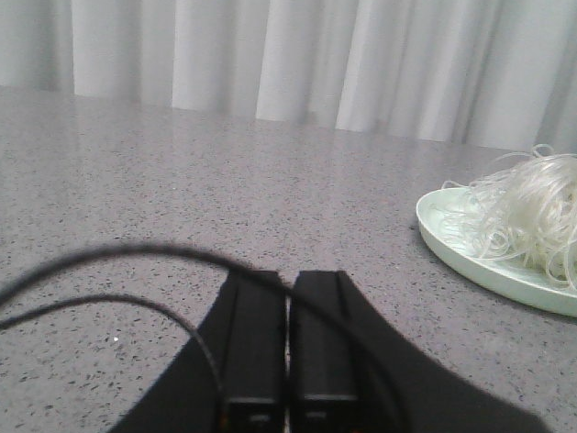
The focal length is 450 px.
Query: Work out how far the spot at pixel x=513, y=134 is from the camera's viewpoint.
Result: 68.4 centimetres.
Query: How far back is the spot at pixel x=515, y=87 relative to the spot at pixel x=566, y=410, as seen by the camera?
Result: 44.4 centimetres.
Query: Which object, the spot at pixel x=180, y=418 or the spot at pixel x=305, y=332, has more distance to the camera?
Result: The spot at pixel x=305, y=332.
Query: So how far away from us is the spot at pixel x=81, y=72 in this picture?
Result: 69.0 centimetres.
